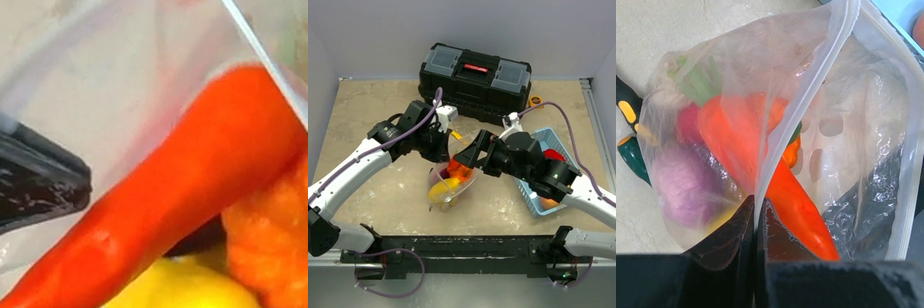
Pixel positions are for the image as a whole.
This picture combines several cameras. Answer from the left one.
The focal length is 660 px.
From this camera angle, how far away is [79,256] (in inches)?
8.35

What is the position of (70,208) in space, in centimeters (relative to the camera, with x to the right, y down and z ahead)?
(-2.8, 1.8, 22.1)

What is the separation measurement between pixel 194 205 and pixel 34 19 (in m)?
0.363

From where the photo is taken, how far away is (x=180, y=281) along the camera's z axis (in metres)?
0.276

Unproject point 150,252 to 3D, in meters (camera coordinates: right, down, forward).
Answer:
(-0.002, 0.033, 0.224)

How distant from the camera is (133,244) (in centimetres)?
21.9

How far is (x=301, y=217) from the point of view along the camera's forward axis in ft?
0.864

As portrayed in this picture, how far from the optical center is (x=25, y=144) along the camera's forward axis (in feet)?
0.672

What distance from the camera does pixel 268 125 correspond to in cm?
25.5

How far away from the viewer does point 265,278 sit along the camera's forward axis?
0.267m

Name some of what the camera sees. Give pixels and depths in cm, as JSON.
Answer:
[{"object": "carrot", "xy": [165, 203], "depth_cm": 22.9}]

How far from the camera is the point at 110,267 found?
8.38 inches
